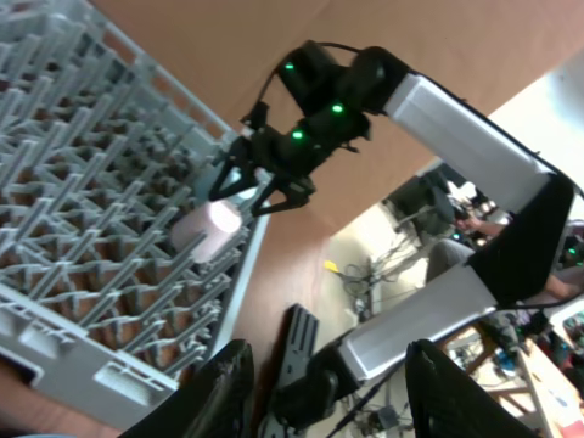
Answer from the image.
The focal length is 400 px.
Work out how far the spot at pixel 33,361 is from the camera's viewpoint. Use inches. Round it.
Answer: The camera is 15 inches from the spot at pixel 33,361.
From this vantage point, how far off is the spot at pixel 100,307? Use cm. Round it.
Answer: The depth is 47 centimeters.
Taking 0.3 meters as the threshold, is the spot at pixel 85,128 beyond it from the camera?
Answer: yes
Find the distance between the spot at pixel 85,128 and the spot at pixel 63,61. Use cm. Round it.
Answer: Approximately 14 centimeters.
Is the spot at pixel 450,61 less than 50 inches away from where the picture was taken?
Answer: yes
